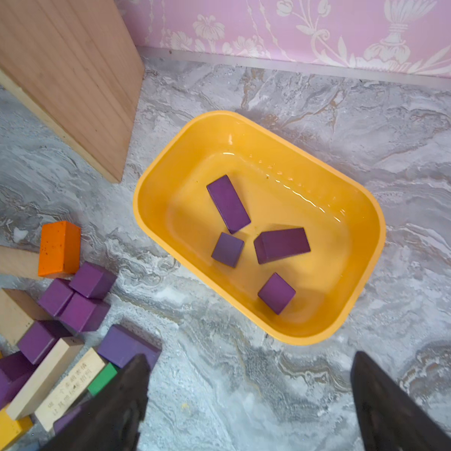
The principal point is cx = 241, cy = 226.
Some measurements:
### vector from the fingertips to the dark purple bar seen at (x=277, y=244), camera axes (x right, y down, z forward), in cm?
(3.6, -2.7, 19.5)

